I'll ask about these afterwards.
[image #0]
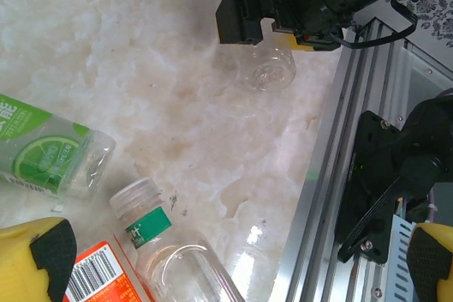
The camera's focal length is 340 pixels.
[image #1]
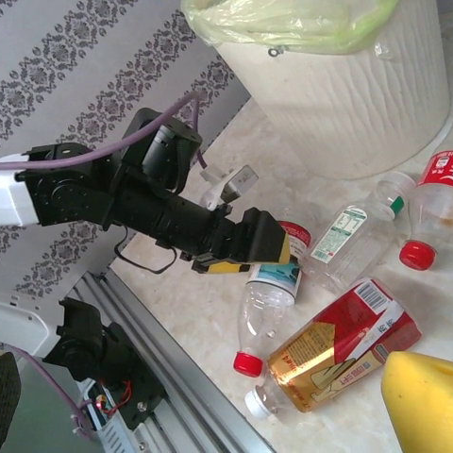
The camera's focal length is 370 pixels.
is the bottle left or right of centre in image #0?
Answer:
left
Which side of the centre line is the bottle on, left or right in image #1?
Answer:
right
